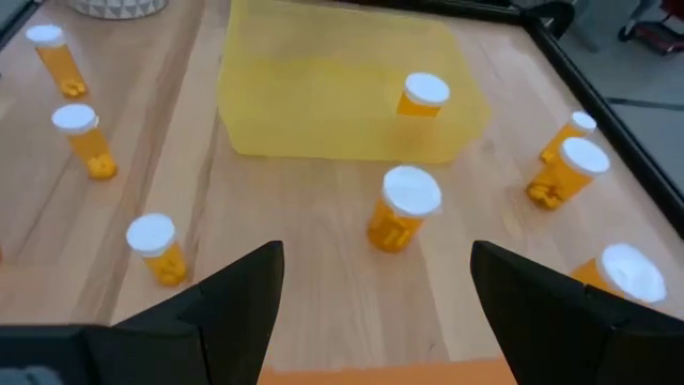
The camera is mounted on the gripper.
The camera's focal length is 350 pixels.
how far to the yellow bin seen at (342, 90) from the fingertips
Report lengths in cm.
About 34.0 centimeters.
